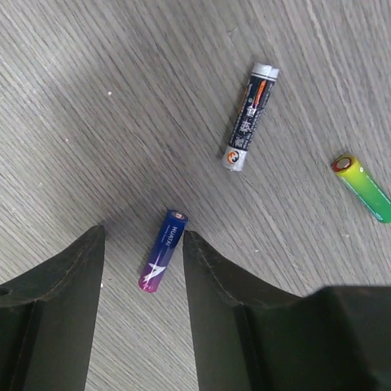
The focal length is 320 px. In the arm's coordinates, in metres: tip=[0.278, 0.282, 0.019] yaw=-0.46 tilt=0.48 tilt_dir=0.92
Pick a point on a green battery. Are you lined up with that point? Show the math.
Green battery: pixel (366, 190)
Where the gripper would land: (142, 230)
Gap right in the picture ≈ 0.101 m
Gap up in the picture ≈ 0.021 m
Picture right, in the arm's axes = (cos(yaw), sin(yaw)) = (cos(-0.46), sin(-0.46)) = (0.896, -0.444)
Picture up, in the arm's axes = (-sin(yaw), cos(yaw)) = (0.444, 0.896)
Move = gap right · picture right + gap up · picture up = 0.101 · (0.896, -0.444) + 0.021 · (0.444, 0.896) = (0.100, -0.026) m
Goal = tip + move = (0.278, 0.282) + (0.100, -0.026) = (0.378, 0.256) m
Length of the move = √(0.100² + (-0.026)²) = 0.103 m
Lined up (within 0.02 m)? 0.103 ≥ 0.02, so no
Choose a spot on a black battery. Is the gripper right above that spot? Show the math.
Black battery: pixel (251, 116)
Where the gripper would land: (142, 230)
Gap right in the picture ≈ 0.041 m
Gap up in the picture ≈ 0.055 m
Picture right, in the arm's axes = (cos(yaw), sin(yaw)) = (cos(-0.46), sin(-0.46)) = (0.896, -0.444)
Picture up, in the arm's axes = (-sin(yaw), cos(yaw)) = (0.444, 0.896)
Move = gap right · picture right + gap up · picture up = 0.041 · (0.896, -0.444) + 0.055 · (0.444, 0.896) = (0.061, 0.031) m
Goal = tip + move = (0.278, 0.282) + (0.061, 0.031) = (0.339, 0.313) m
Length of the move = √(0.061² + 0.031²) = 0.068 m
Lined up (within 0.02 m)? 0.068 ≥ 0.02, so no
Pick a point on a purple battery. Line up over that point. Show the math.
Purple battery: pixel (163, 262)
Where the gripper would land: (142, 230)
Gap right in the picture ≈ 0.010 m
Gap up in the picture ≈ -0.016 m
Picture right, in the arm's axes = (cos(yaw), sin(yaw)) = (cos(-0.46), sin(-0.46)) = (0.896, -0.444)
Picture up, in the arm's axes = (-sin(yaw), cos(yaw)) = (0.444, 0.896)
Move = gap right · picture right + gap up · picture up = 0.010 · (0.896, -0.444) + (-0.016) · (0.444, 0.896) = (0.002, -0.019) m
Goal = tip + move = (0.278, 0.282) + (0.002, -0.019) = (0.280, 0.263) m
Length of the move = √(0.002² + (-0.019)²) = 0.019 m
Lined up before the move (within 0.02 m)? 0.019 < 0.02, so yes
